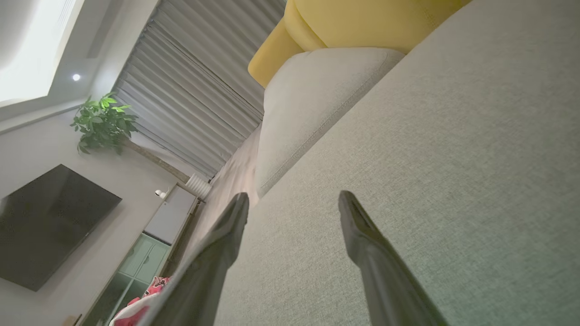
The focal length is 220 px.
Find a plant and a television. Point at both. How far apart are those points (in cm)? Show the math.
Plant: pixel (102, 124), depth: about 275.1 cm
Television: pixel (45, 226), depth: about 188.5 cm
Gap in the image plane: about 113.7 cm
Depth gap = 275.1 - 188.5 = 86.6 cm
Distance = sqrt(gap in the image plane^2 + depth gap^2) = sqrt(113.7^2 + 86.6^2) = 142.9 cm
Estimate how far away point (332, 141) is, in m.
0.368
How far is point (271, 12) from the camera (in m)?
3.095
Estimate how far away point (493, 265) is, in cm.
12.5
